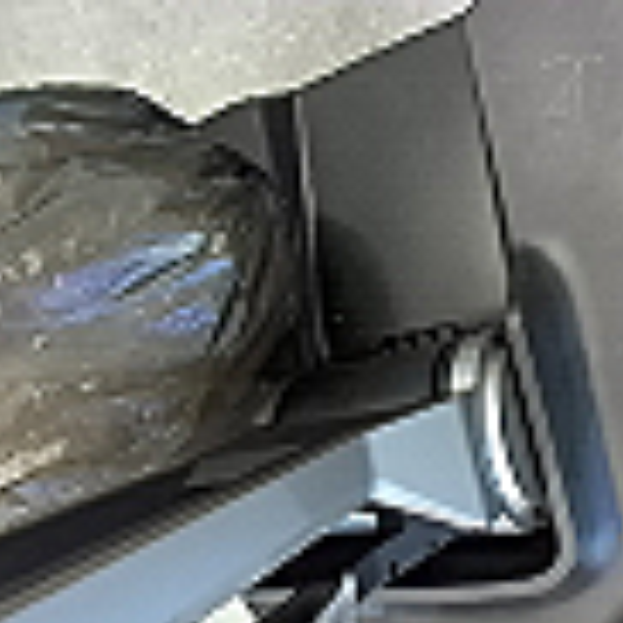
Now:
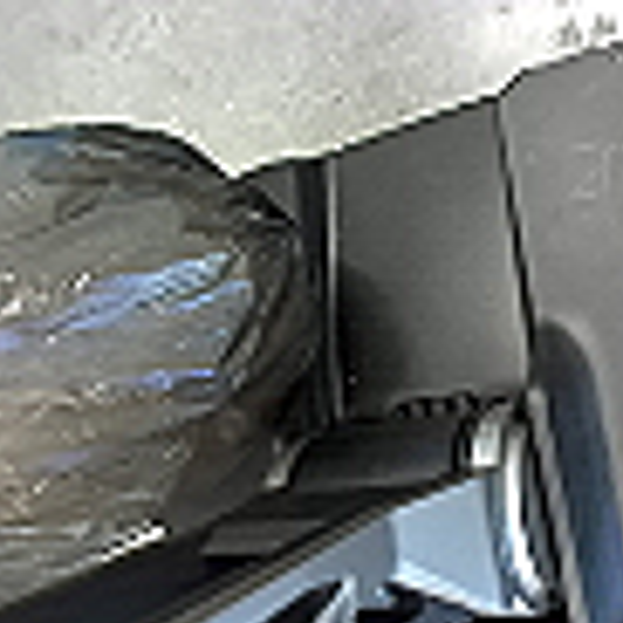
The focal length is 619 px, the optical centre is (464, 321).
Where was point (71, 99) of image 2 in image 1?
[37, 52]
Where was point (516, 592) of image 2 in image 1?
[502, 510]
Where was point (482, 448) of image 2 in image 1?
[461, 372]
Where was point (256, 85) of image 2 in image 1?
[223, 25]
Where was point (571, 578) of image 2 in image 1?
[558, 498]
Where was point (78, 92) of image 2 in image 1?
[43, 44]
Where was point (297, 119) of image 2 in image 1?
[269, 58]
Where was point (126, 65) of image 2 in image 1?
[91, 13]
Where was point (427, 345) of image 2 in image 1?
[408, 279]
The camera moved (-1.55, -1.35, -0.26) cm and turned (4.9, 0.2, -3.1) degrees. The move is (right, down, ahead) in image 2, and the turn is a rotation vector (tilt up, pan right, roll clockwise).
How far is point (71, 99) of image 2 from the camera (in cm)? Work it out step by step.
Match in image 1: (37, 52)
Lens distortion: small
Corrected for the turn = (37, 52) rotated by (-4.9, -0.2, 3.1) degrees = (62, 91)
Shift in x = 62 - 71 = -9 px, too small to triangulate
Depth ≈ 98.1 cm
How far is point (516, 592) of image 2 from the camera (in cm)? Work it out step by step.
Match in image 1: (502, 510)
Lens distortion: small
Corrected for the turn = (502, 510) rotated by (-4.9, -0.2, 3.1) degrees = (489, 571)
Shift in x = 489 - 516 = -27 px
Pixels from centre = 489 - 464 = 25 px
Depth = (focal length × move right - pixels from centre × move ahead) / shift = (619 × (-1.55) - 25 × (-0.26)) / (-27) = (-959.45 - (-6.5)) / (-27) = -952.95 / (-27) = 35.3 cm
